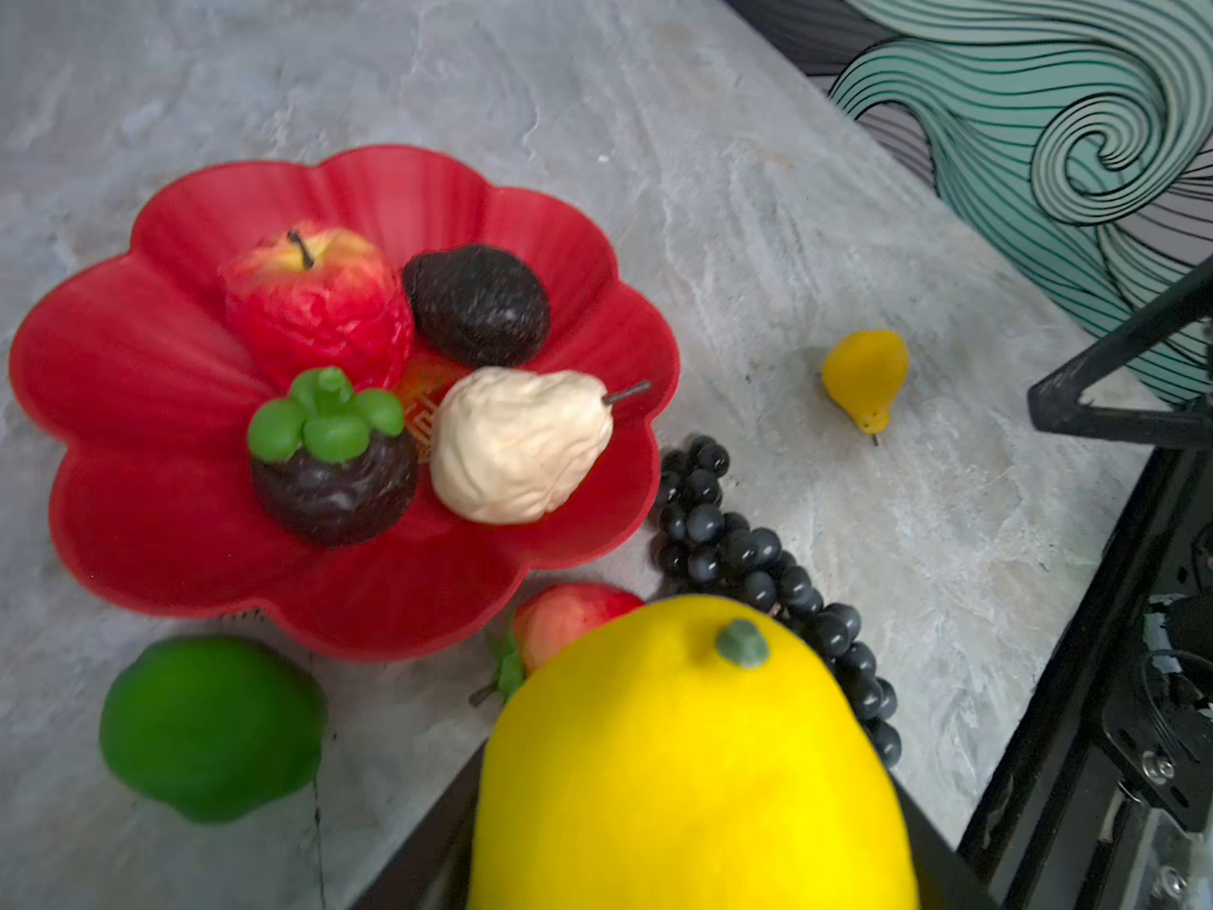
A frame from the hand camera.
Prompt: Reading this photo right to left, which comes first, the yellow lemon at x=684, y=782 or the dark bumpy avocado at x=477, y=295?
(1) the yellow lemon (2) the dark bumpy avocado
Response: 1

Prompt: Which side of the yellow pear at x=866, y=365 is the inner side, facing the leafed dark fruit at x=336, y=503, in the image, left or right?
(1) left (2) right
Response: 1

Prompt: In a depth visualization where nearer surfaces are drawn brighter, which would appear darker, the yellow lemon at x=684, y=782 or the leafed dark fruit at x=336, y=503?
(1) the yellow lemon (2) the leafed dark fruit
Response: 2

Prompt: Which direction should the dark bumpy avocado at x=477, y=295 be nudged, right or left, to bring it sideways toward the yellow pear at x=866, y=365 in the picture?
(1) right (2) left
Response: 1

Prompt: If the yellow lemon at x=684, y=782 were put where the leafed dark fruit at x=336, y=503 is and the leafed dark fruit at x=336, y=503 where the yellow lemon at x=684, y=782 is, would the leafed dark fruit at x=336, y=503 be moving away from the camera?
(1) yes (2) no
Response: 2

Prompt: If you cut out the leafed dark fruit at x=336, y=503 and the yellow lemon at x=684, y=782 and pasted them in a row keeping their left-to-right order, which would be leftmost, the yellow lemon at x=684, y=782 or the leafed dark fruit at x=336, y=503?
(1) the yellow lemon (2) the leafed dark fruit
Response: 2

